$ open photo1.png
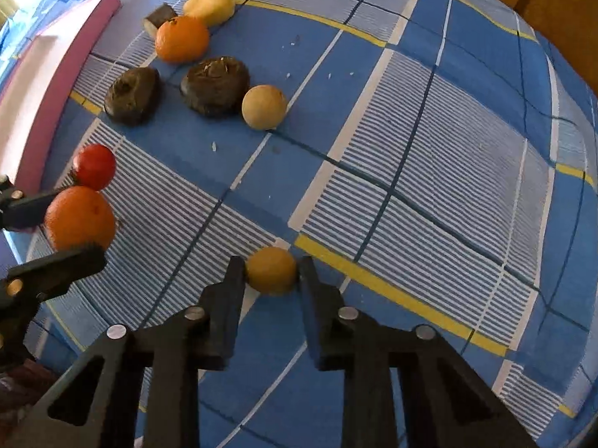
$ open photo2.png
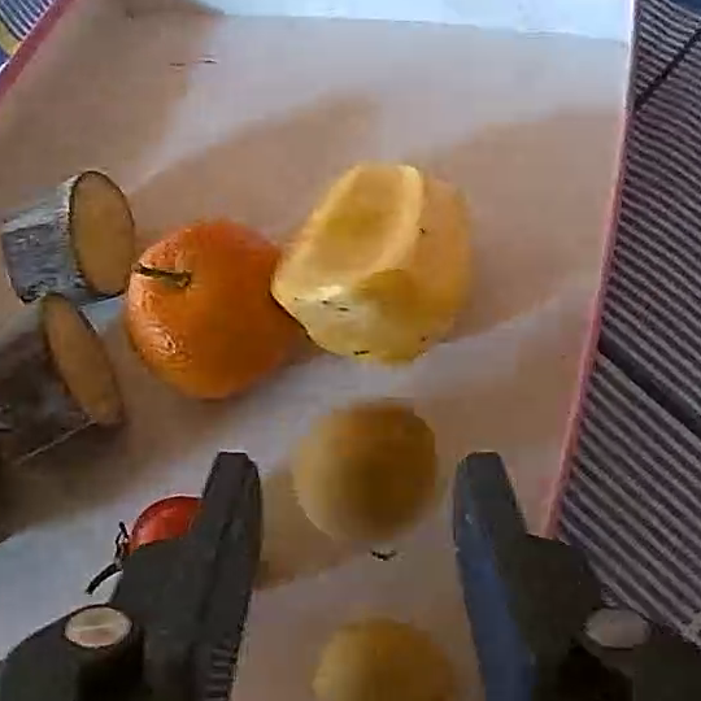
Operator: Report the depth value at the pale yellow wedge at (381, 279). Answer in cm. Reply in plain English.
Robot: The pale yellow wedge at (381, 279) sits about 15.4 cm away.
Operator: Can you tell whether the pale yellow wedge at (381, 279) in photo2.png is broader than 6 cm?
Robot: Nope
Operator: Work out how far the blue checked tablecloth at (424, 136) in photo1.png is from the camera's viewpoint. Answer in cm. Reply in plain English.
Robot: Estimated at 13.9 cm.
